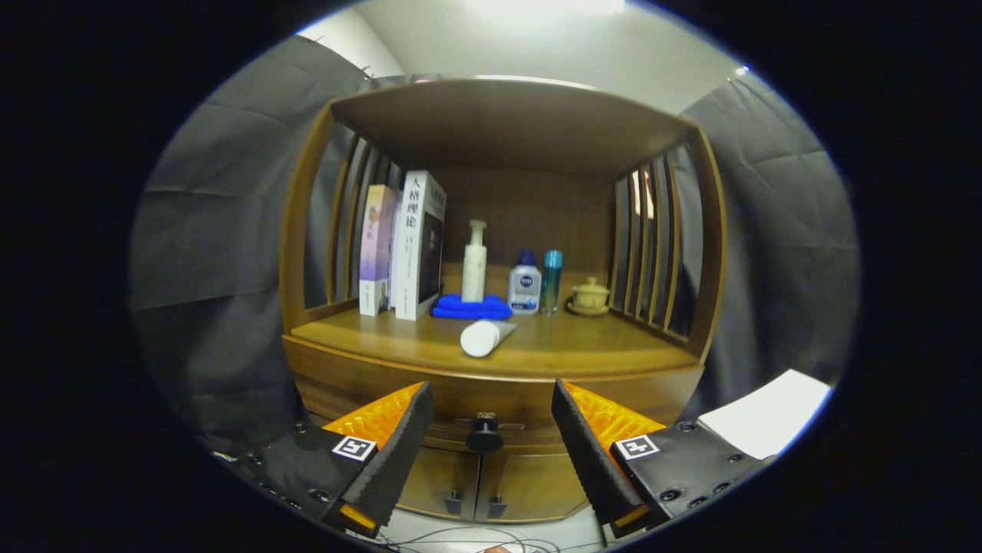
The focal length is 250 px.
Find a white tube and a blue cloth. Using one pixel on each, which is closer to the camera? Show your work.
White tube: at (486, 332), depth ≈ 25.3 cm
Blue cloth: at (451, 308), depth ≈ 39.6 cm
Compare the depths: 25.3 < 39.6
Closer: white tube
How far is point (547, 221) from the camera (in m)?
0.53
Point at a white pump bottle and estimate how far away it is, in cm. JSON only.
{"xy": [476, 252], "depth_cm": 45.1}
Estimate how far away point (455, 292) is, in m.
0.55
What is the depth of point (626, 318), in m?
0.43
